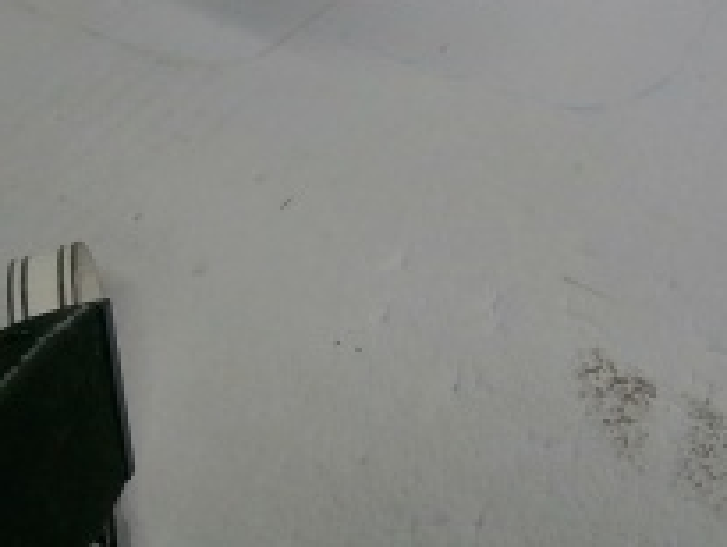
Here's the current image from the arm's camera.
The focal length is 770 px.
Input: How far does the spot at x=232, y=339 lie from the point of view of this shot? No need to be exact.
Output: Approximately 0.20 meters
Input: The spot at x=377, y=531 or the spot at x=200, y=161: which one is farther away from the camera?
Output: The spot at x=200, y=161
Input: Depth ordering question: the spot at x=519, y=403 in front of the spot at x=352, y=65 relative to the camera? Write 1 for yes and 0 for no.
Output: 1
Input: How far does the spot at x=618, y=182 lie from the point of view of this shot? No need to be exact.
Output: Approximately 0.22 meters
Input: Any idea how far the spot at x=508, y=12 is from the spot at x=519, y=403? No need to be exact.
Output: Approximately 0.17 meters
